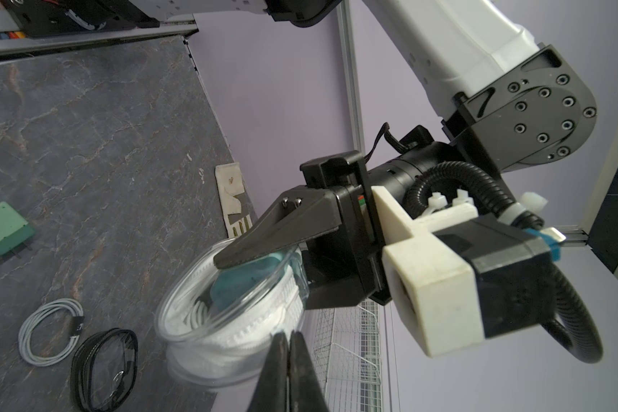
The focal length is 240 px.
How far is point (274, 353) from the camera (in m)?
0.084
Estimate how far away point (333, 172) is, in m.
0.142
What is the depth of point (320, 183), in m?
0.147
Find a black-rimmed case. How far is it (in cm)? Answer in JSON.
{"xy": [105, 373], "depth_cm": 38.6}
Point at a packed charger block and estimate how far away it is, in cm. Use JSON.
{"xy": [236, 291], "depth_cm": 11.7}
